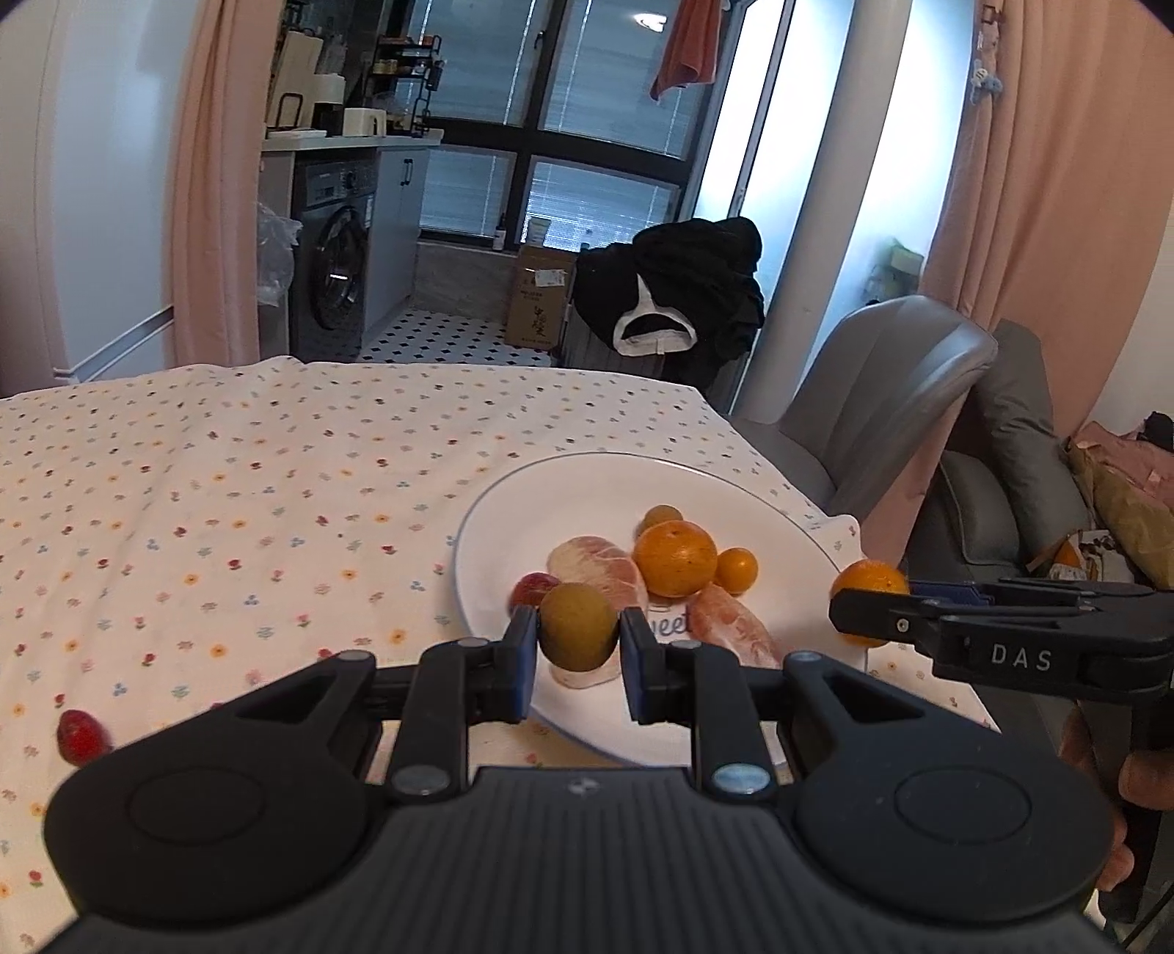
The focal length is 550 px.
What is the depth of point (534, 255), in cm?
232.8
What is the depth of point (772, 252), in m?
1.252
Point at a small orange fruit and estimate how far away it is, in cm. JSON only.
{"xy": [674, 555], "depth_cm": 27.0}
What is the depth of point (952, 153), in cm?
85.1
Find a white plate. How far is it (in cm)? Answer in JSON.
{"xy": [552, 501], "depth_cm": 29.8}
